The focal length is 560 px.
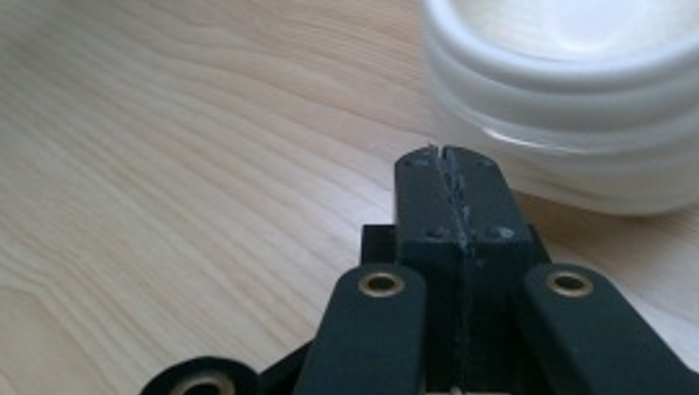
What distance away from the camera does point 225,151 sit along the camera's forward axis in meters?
0.203

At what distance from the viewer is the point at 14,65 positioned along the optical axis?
27.3 centimetres

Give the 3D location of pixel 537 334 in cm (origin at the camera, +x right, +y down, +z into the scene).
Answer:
(2.3, 1.7, 6.7)

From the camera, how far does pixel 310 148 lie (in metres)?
0.192

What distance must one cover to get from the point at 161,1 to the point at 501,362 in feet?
0.788

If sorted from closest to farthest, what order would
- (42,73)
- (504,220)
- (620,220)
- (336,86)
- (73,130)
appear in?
(504,220)
(620,220)
(336,86)
(73,130)
(42,73)

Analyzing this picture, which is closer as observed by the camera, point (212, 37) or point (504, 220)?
point (504, 220)

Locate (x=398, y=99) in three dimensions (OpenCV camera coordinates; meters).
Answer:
(0.017, -0.034, 0.190)

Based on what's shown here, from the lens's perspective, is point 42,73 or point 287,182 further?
point 42,73

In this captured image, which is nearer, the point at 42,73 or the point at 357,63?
the point at 357,63

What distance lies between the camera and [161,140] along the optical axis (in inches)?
8.54

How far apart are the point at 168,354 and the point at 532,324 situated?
13.2 cm

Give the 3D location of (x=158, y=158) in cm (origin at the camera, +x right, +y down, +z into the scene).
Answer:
(-7.0, -1.5, 21.3)

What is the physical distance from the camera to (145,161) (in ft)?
0.702

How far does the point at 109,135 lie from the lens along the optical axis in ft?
0.746

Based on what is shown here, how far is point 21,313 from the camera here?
198 mm

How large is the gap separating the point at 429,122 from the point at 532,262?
10.9 centimetres

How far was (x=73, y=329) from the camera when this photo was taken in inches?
7.42

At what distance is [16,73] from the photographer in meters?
0.269

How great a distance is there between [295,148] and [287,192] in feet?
0.056

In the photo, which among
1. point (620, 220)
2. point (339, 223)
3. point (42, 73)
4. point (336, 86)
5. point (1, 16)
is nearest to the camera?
point (620, 220)

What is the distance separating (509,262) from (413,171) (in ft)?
0.091

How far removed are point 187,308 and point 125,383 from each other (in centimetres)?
2.6
